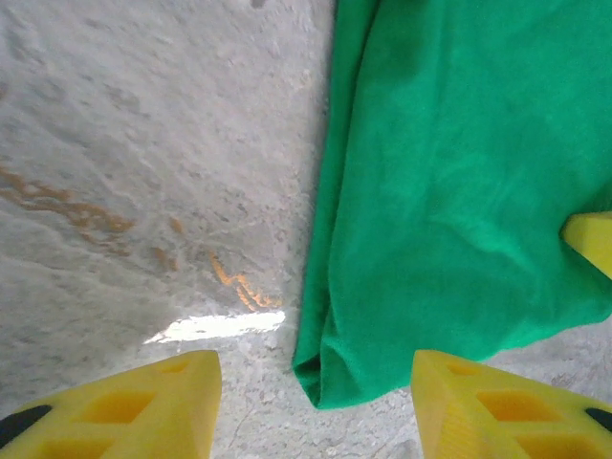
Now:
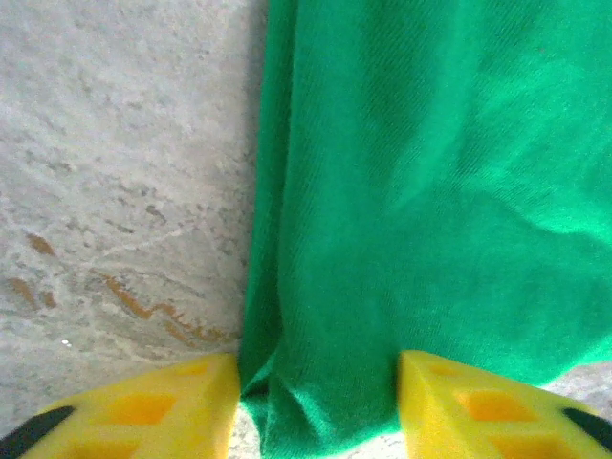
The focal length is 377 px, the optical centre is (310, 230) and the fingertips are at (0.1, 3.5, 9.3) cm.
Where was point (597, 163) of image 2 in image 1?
[501, 207]
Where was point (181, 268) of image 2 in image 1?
[252, 248]
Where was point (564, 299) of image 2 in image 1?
[495, 297]
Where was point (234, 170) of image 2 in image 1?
[289, 184]
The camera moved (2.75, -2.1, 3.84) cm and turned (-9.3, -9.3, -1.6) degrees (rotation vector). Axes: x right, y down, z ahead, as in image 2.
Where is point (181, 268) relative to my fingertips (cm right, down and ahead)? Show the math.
In image 1: (252, 248)
Lens distortion: small
Corrected for the turn = (252, 248) rotated by (9.3, 9.3, 1.6) degrees = (314, 186)
Shift in x = 314 − 181 = 133 px
Pixels from centre = 314 − 310 = 4 px
Depth = (focal length × move right − pixels from centre × move ahead) ÷ shift = (377 × 2.75 − 4 × 3.84) ÷ 133 = (1036.75 − 15.36) ÷ 133 = 1021.39 ÷ 133 = 7.7 cm
Right of the camera = (x − centre x) × depth ÷ focal length = (181 − 310) × 7.7 ÷ 377 = -2.6 cm
Down from the camera = (y − centre y) × depth ÷ focal length = (268 − 230) × 7.7 ÷ 377 = 0.8 cm
From the fingertips = (right, down, depth) − fingertips = (-2.6, 0.8, 7.7) − (0.1, 3.5, 9.3) = (-2.7, -2.7, -1.6) cm
Between the fingers? no
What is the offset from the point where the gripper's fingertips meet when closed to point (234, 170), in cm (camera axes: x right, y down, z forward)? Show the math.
In image 1: (289, 184)
Lens distortion: small
Corrected for the turn = (289, 184) rotated by (9.3, 9.3, 1.6) degrees = (353, 120)
Shift in x = 353 − 234 = 119 px
Pixels from centre = 353 − 310 = 43 px
Depth = (focal length × move right − pixels from centre × move ahead) ÷ shift = (377 × 2.75 − 43 × 3.84) ÷ 119 = (1036.75 − 165.12) ÷ 119 = 871.63 ÷ 119 = 7.3 cm
Right of the camera = (x − centre x) × depth ÷ focal length = (234 − 310) × 7.3 ÷ 377 = -1.5 cm
Down from the camera = (y − centre y) × depth ÷ focal length = (170 − 230) × 7.3 ÷ 377 = -1.2 cm
From the fingertips = (right, down, depth) − fingertips = (-1.5, -1.2, 7.3) − (0.1, 3.5, 9.3) = (-1.6, -4.7, -2.0) cm
Between the fingers? no
